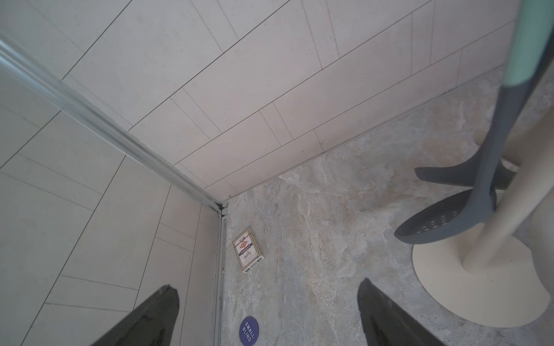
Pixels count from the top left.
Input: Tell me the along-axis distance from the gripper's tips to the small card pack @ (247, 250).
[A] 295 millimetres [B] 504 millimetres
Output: [A]
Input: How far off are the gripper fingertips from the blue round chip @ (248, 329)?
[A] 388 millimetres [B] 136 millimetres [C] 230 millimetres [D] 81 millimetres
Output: [A]
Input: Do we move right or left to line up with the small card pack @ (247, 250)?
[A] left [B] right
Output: [A]
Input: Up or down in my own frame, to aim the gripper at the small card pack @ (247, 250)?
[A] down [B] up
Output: [A]
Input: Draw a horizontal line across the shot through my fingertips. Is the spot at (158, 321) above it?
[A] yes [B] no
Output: [B]
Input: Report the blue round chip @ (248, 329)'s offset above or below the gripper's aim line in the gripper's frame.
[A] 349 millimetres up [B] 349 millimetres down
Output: [B]
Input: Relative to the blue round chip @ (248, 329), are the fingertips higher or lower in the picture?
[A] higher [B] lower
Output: [A]
